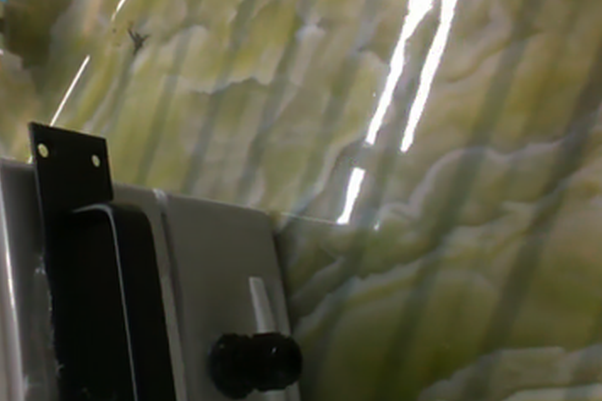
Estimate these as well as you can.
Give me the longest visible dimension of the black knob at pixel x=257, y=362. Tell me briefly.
I make the black knob at pixel x=257, y=362 about 4.0 cm.

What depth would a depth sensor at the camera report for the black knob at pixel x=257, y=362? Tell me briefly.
32.8 cm.

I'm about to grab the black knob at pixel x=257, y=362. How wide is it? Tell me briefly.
2.3 cm or so.

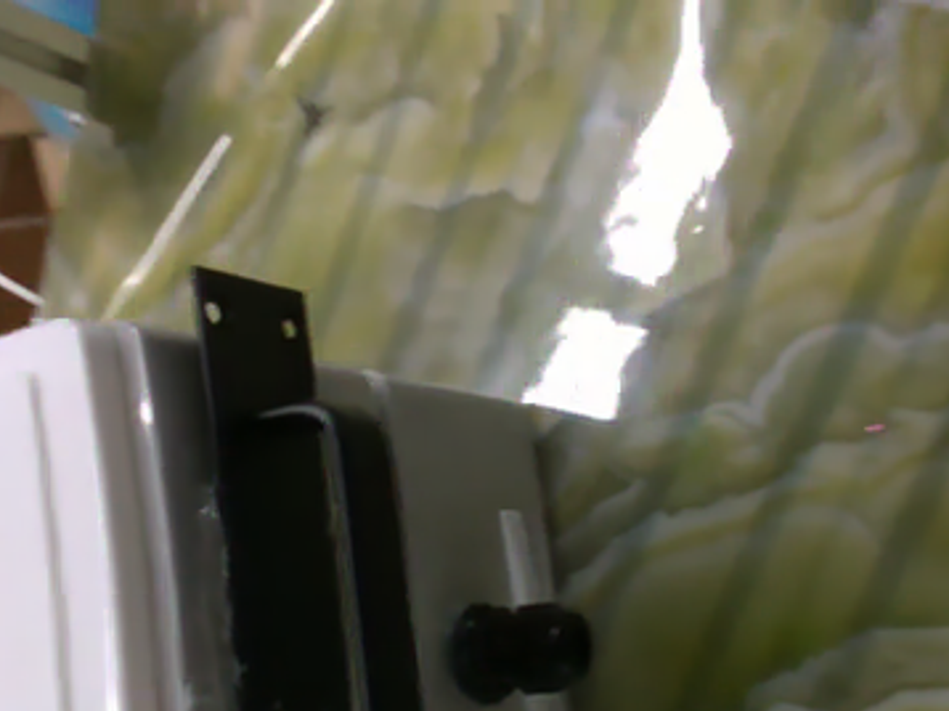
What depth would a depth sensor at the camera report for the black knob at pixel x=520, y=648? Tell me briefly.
33.2 cm.

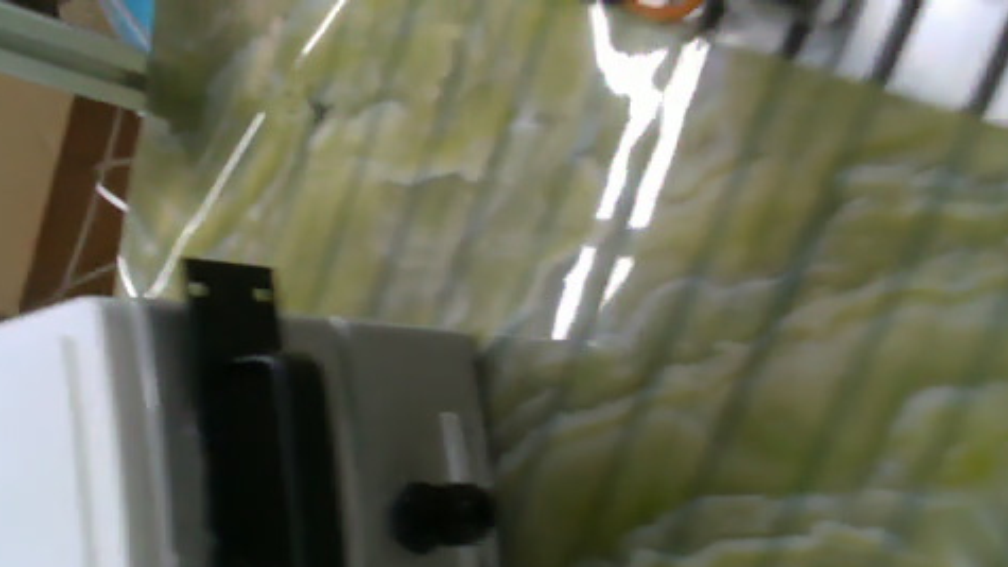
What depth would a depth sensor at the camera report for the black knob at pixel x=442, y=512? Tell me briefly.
37.5 cm.

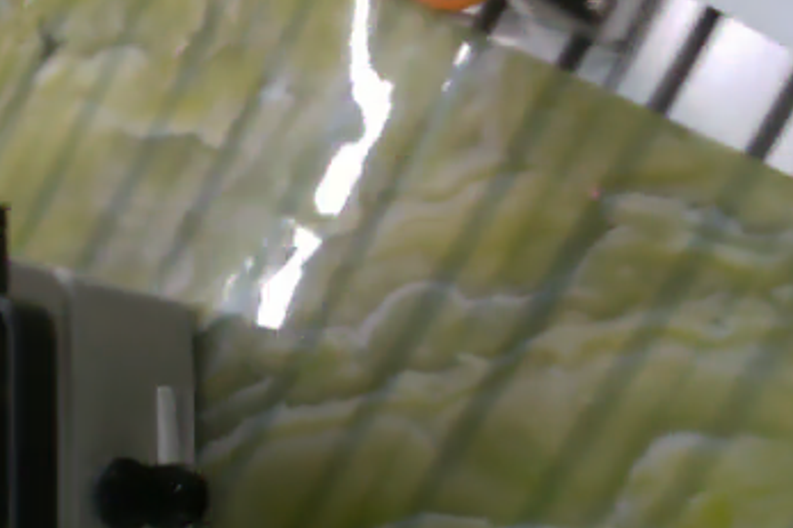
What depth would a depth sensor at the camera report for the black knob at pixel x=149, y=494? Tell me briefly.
37.2 cm.

